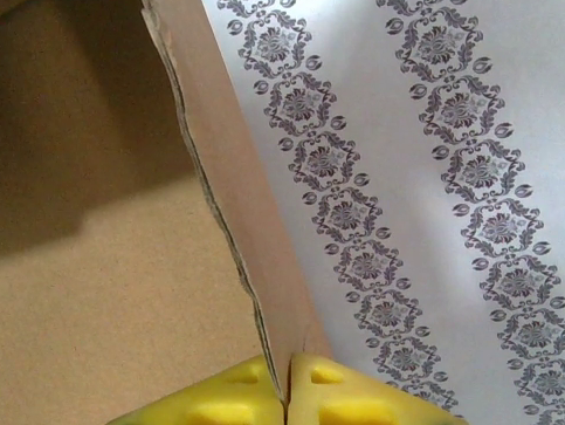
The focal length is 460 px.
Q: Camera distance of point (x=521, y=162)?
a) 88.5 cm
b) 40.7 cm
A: b) 40.7 cm
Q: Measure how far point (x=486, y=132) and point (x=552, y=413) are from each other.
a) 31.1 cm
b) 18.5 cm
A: a) 31.1 cm
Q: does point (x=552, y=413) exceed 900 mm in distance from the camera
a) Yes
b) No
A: b) No
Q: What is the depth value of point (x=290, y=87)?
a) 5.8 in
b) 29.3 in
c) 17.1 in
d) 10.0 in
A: c) 17.1 in
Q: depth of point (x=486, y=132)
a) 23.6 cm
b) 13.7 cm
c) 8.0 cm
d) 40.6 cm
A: d) 40.6 cm
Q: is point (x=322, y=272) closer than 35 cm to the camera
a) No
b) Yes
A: a) No
